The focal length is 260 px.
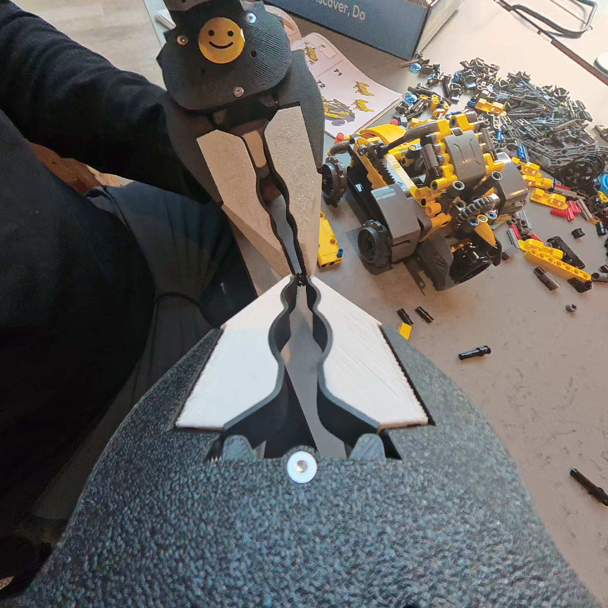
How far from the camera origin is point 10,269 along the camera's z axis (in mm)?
166

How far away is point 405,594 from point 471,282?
0.251 meters

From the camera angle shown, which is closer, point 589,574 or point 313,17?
point 589,574

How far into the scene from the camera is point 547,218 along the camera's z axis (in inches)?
10.67

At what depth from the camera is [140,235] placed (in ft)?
1.161

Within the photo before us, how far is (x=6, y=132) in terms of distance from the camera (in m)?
0.183

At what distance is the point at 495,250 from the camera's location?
0.206 m

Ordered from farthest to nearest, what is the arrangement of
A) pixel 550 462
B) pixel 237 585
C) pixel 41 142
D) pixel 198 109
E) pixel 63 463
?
pixel 41 142, pixel 63 463, pixel 550 462, pixel 198 109, pixel 237 585

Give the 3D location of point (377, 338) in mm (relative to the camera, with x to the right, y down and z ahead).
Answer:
(26, 12, 91)

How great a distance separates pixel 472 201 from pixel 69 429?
38.2cm

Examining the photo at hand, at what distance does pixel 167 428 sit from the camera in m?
0.062

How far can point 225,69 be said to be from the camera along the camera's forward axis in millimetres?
143

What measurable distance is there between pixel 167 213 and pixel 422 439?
17.08 inches

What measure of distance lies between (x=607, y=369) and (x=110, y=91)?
1.573 ft

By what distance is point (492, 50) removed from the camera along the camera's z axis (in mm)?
395

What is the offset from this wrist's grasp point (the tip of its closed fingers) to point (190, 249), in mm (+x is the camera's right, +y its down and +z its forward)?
(-169, -68, 230)

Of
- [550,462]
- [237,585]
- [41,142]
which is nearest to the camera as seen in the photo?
[237,585]

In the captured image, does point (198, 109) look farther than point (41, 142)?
No

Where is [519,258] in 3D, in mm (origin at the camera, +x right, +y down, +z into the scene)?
(210, -44, 249)

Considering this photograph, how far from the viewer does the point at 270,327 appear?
9.6cm

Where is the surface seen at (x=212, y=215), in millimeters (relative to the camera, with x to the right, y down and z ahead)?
(-148, -143, 413)

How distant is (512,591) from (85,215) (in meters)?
0.339

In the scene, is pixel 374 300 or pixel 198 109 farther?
pixel 374 300

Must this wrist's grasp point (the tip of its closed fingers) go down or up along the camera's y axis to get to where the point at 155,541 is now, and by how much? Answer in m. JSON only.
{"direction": "down", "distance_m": 0.053}

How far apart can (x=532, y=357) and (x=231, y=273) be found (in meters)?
0.406

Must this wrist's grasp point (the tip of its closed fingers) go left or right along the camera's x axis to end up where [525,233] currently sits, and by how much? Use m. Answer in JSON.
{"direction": "right", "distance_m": 0.222}

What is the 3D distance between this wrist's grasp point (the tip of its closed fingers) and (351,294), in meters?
0.085
